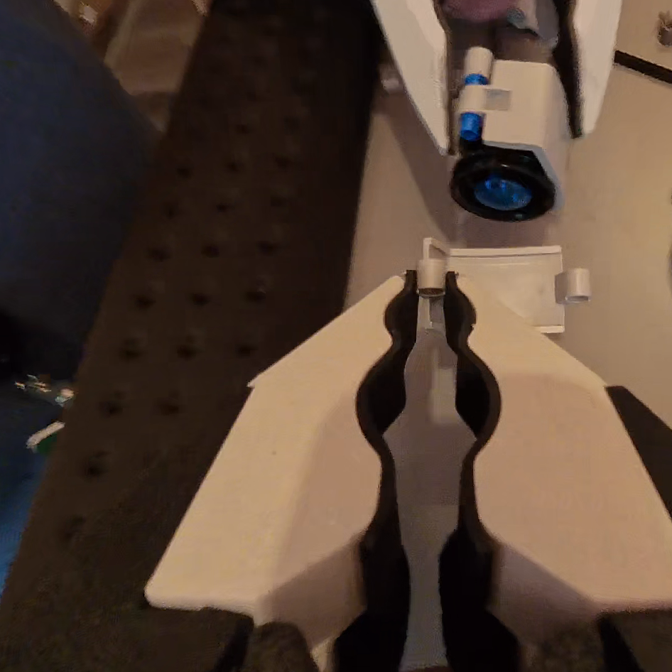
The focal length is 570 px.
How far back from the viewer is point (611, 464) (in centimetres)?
7.5

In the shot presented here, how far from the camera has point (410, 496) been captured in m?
0.188

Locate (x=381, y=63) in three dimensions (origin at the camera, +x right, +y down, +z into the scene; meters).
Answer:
(0.026, -0.137, 0.286)

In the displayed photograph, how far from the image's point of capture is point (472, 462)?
0.259ft

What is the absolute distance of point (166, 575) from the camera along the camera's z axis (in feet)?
0.228

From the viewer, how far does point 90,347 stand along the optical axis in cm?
23.7

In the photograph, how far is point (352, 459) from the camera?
0.081 m

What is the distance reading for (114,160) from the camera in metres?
0.284

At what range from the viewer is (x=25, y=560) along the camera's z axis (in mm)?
204

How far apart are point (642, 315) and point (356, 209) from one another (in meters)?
0.125

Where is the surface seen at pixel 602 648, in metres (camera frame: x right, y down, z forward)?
(0.029, 0.033, 0.057)

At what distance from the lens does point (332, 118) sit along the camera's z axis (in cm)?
25.3

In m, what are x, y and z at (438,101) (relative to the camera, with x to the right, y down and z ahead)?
(0.029, -0.064, 0.152)
